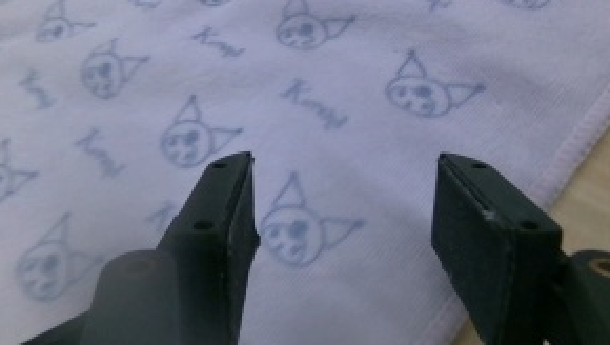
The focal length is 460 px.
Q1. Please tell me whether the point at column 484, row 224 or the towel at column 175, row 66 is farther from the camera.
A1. The towel at column 175, row 66.

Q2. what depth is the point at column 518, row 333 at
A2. 7 centimeters.

